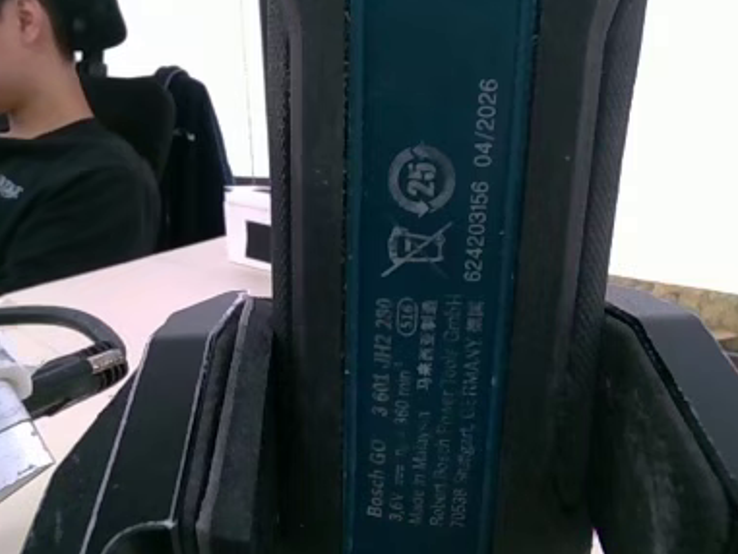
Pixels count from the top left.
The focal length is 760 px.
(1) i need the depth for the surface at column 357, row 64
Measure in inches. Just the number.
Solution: 2.5
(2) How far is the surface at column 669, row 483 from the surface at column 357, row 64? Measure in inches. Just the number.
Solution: 1.7
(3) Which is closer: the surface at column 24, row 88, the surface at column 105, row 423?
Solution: surface at column 105, row 423
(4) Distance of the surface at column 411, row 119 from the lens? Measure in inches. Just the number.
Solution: 2.5
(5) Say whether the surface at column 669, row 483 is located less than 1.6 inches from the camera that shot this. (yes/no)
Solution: no
